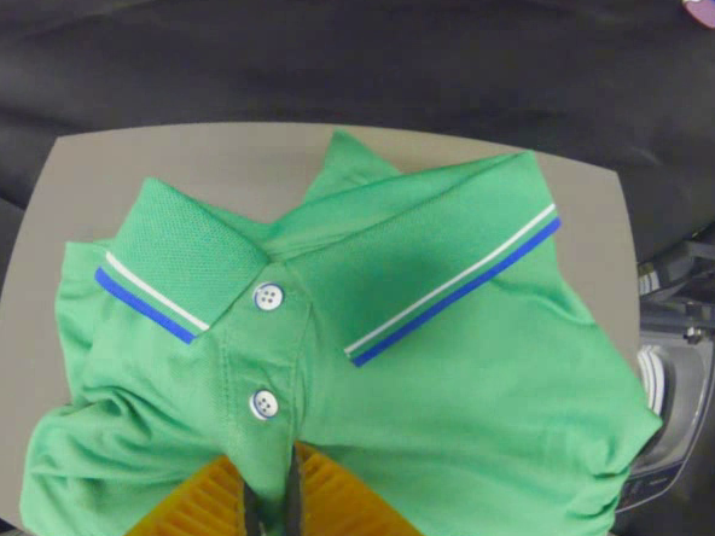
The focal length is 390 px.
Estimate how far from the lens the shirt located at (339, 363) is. It's roughly 136mm from the lens.
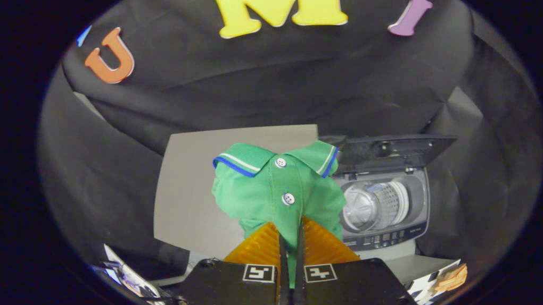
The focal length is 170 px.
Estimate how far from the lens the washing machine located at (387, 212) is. It's roughly 469mm from the lens.
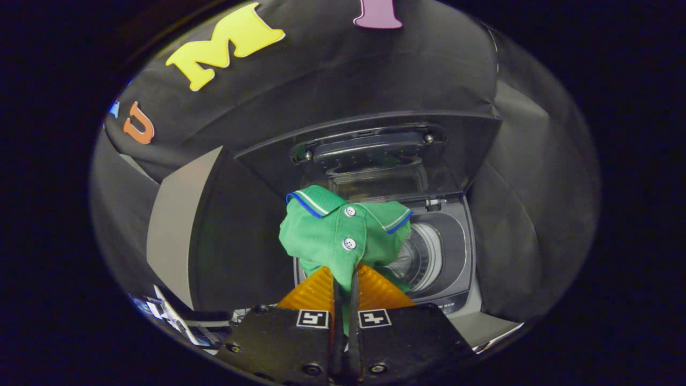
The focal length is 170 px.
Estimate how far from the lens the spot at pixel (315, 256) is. It's roughly 125mm from the lens.
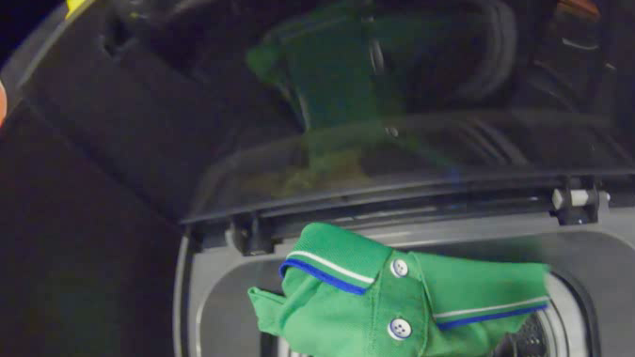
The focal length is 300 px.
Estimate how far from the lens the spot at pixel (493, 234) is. It's roughly 156mm from the lens.
